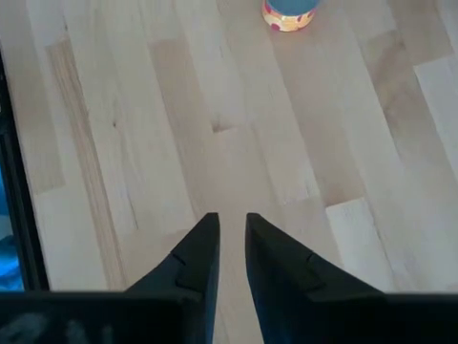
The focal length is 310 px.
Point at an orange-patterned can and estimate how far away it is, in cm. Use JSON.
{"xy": [288, 14], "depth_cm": 33.2}
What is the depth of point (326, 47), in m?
0.354
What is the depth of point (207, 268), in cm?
6.3
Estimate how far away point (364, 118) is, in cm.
34.1
